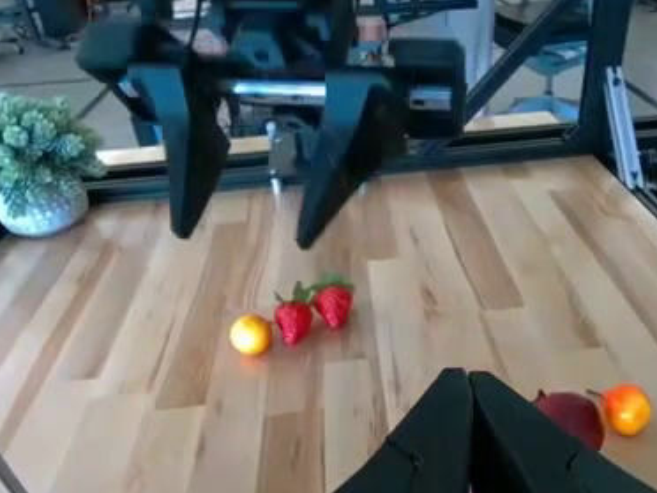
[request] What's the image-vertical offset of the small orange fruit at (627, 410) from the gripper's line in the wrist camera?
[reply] Shift 135 mm down to line up.
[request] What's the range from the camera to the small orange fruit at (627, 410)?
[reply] The depth is 372 mm.
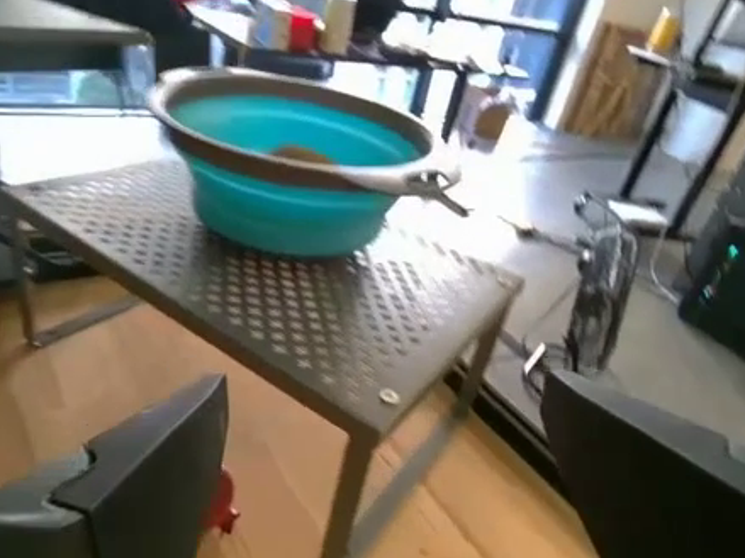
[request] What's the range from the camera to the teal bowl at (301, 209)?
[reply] The depth is 321 mm.
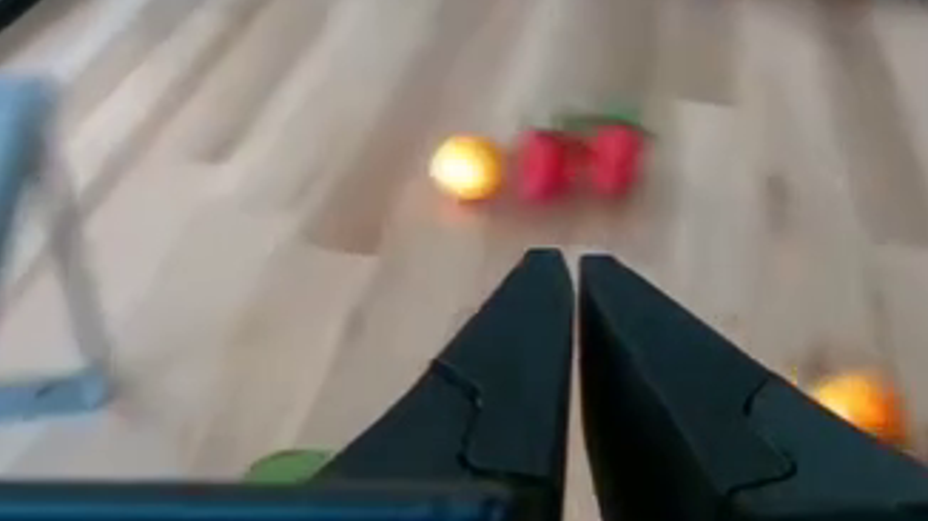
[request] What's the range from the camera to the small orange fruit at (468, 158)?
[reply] The depth is 443 mm.
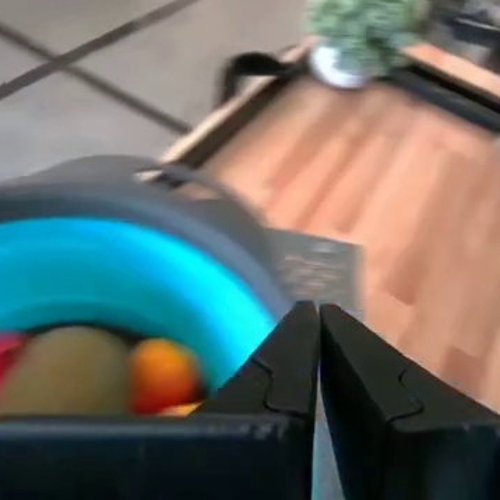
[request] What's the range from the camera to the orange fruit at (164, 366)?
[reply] The depth is 198 mm.
